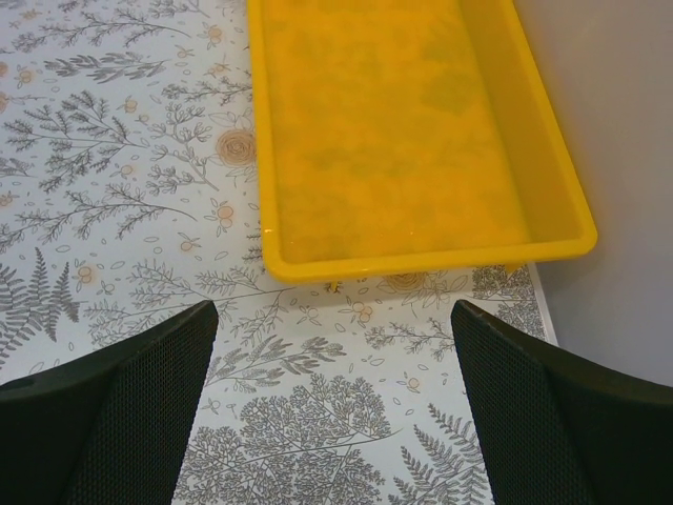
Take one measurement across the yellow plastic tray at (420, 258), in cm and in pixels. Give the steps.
True size ≈ 24.8 cm
Edge pixels: (257, 142), (558, 124)
Size in pixels = √((558 − 257)² + (142 − 124)²) = 302 px
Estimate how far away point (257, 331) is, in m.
0.32
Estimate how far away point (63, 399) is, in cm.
6.7
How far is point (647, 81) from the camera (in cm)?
28.3
